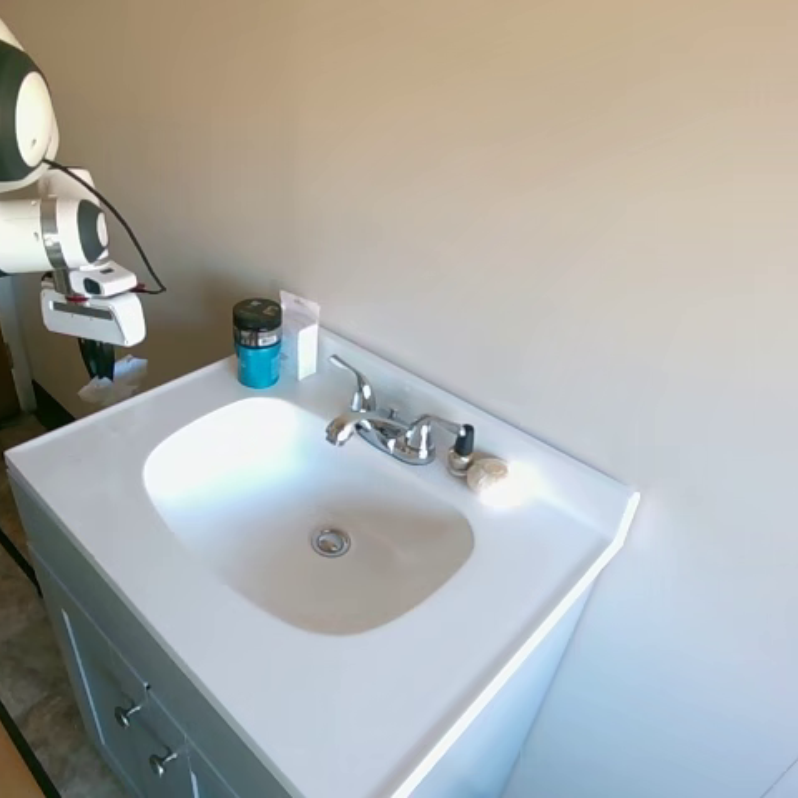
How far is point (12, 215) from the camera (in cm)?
84.0
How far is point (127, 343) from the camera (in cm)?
97.8
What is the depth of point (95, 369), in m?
1.060
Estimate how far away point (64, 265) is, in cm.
87.6
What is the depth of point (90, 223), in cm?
86.1
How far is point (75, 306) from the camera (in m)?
1.015
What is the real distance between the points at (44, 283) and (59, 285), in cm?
10.4
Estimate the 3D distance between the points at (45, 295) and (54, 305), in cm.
2.0
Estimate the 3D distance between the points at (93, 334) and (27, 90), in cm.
56.3
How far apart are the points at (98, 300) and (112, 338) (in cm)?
6.2
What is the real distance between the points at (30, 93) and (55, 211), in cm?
38.4
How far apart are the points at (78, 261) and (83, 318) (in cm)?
15.3
